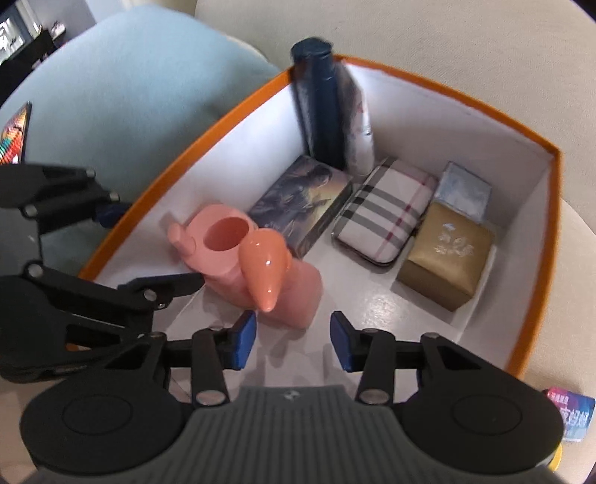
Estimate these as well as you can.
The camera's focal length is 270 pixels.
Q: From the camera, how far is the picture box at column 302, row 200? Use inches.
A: approx. 8.8in
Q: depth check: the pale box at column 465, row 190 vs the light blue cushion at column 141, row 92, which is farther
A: the light blue cushion
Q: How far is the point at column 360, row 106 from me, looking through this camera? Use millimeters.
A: approx. 176mm
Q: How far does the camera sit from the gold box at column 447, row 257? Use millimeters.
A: approx. 162mm
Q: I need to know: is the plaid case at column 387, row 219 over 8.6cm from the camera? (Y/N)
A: Y
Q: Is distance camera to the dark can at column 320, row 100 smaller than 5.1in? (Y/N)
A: N
